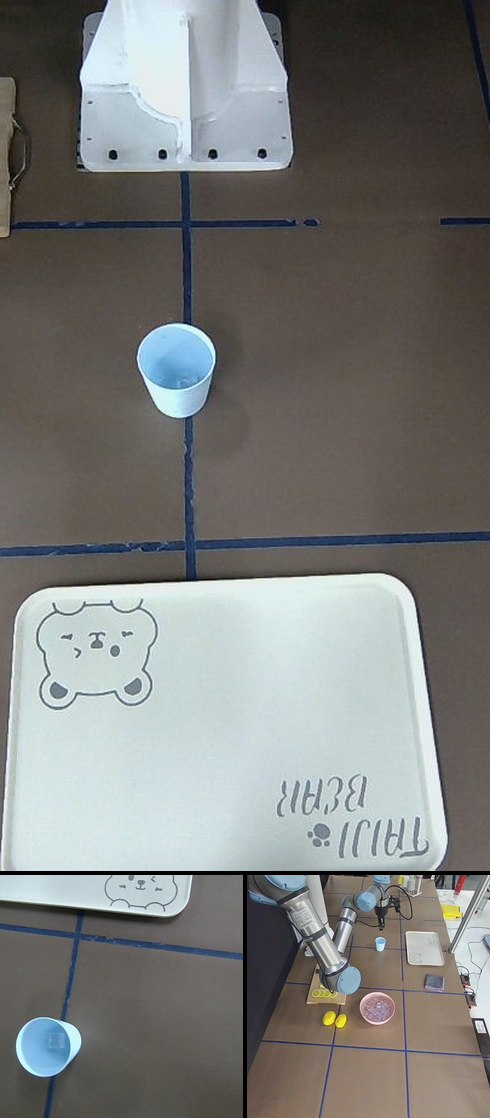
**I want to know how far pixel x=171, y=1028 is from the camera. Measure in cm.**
44.3 cm.

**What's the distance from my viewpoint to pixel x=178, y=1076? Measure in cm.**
43.8 cm.

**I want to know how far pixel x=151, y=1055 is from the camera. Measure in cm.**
44.5 cm.

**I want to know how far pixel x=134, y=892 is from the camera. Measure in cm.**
46.1 cm.

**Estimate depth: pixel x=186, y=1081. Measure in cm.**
43.6 cm.

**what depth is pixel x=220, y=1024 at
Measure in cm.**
43.3 cm.

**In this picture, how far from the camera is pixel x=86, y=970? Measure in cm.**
46.7 cm.

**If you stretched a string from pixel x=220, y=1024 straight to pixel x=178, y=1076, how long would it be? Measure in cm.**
9.7 cm.

